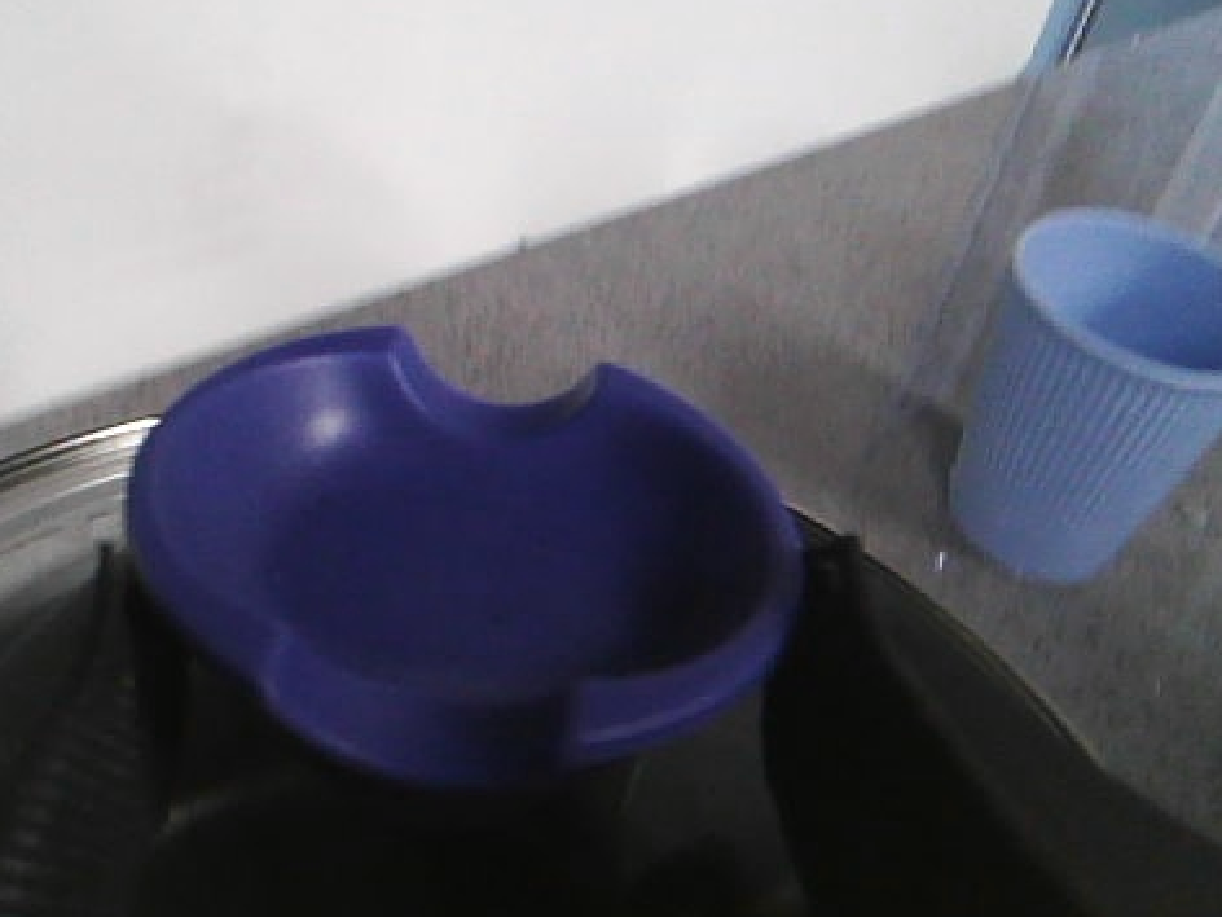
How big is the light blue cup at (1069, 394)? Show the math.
Physical size ~ 12.1 cm
Edge pixels: (959, 522), (1200, 244)
Apparent size = sqrt((1200 - 959)**2 + (522 - 244)**2) = 368 px
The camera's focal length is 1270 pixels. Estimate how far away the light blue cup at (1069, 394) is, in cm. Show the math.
Depth = focal length * physical size / apparent size = 1270 * 12.1 / 368 = 41.8 cm
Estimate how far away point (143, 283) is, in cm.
43.6
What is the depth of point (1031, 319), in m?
0.395
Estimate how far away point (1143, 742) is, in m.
0.394
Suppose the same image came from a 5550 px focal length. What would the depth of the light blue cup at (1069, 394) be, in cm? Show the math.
Depth = focal length * physical size / apparent size = 5550 * 12.1 / 368 = 182.5 cm
